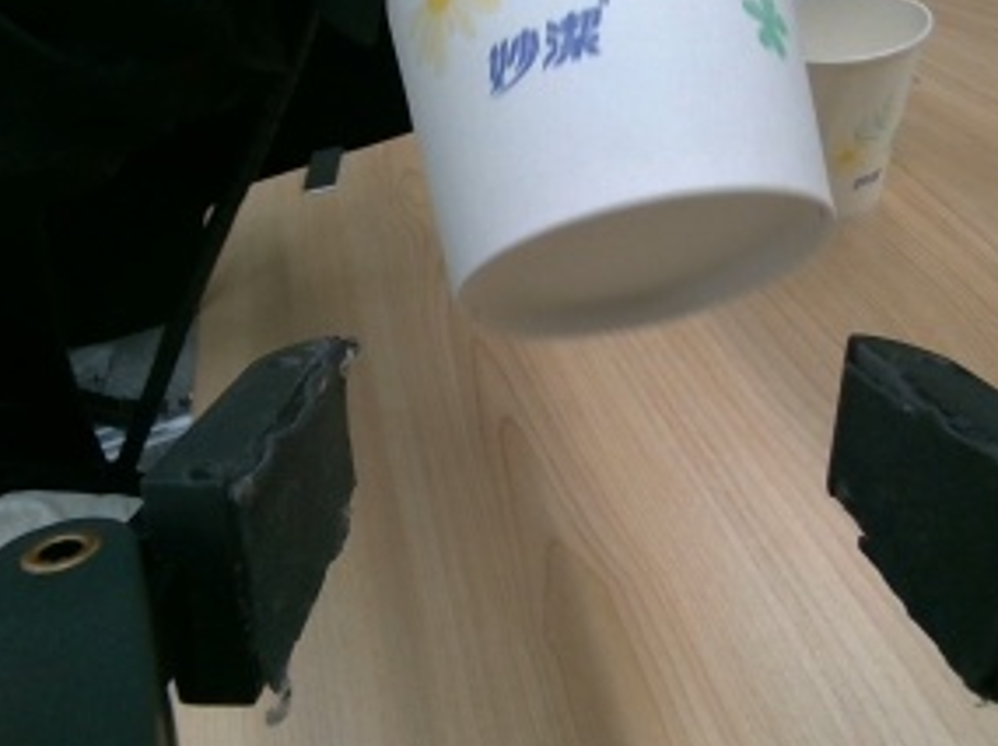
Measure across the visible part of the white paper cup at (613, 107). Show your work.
Actual size ≈ 5.4 cm
Edge pixels: (420, 144), (802, 71)
Apparent size = √((802 - 420)² + (144 - 71)²) = 389 px
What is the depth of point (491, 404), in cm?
29.6
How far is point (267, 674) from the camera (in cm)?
7.2
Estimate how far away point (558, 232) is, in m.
0.10
